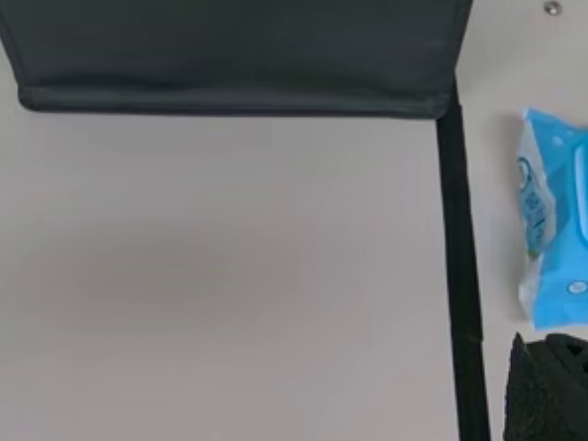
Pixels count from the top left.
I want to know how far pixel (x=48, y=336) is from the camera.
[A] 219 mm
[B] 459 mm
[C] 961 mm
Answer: [B] 459 mm
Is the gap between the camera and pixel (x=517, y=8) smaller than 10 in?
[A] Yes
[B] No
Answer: [B] No
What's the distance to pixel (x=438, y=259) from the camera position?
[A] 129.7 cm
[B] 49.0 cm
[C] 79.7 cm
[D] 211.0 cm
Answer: [B] 49.0 cm
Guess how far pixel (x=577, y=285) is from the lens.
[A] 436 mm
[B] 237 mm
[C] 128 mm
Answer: [A] 436 mm
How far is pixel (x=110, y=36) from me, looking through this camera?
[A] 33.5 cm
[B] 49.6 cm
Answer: [B] 49.6 cm
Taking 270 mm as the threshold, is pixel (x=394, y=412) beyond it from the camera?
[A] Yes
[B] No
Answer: [A] Yes
